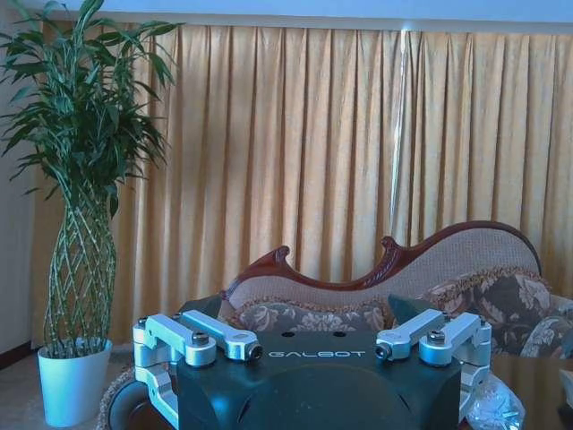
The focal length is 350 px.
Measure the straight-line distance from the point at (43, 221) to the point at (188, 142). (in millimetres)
1154
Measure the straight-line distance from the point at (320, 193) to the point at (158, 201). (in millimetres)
1142
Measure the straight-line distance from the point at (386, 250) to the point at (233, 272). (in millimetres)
1084
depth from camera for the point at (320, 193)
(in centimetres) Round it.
241
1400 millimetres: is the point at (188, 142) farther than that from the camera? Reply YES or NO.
YES
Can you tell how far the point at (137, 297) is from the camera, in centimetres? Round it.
245
